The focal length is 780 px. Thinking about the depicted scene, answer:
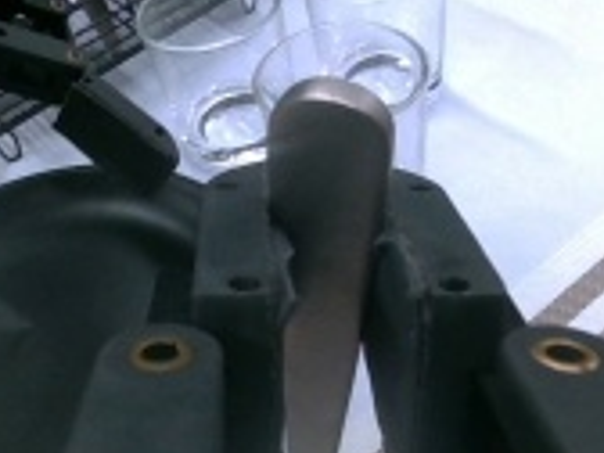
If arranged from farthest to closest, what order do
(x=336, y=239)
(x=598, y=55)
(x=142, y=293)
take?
(x=598, y=55) > (x=142, y=293) > (x=336, y=239)

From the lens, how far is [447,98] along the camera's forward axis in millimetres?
431

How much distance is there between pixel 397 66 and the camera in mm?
343

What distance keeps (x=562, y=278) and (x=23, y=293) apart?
9.45 inches

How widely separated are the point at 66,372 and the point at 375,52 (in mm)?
193

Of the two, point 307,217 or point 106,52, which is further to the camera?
point 106,52

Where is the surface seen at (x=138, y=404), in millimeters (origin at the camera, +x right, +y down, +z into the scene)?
(-14, 15, 65)

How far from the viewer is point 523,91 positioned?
42.5cm

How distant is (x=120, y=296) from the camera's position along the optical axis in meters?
0.346

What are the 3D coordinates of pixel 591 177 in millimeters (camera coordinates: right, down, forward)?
(136, -24, 378)

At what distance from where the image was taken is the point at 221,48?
0.354 metres

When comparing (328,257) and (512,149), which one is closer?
(328,257)

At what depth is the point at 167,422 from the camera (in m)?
0.063

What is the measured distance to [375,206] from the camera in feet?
0.305

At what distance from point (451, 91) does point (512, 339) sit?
373mm

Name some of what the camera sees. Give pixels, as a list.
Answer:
- steel fork [328, 138]

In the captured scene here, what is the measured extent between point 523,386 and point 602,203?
0.321 meters

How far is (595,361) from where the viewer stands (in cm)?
7.3
